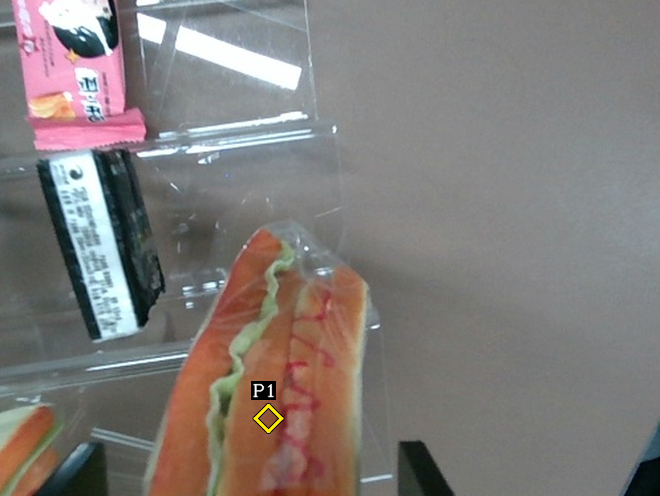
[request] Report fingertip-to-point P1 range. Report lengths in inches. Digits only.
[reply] 1.4
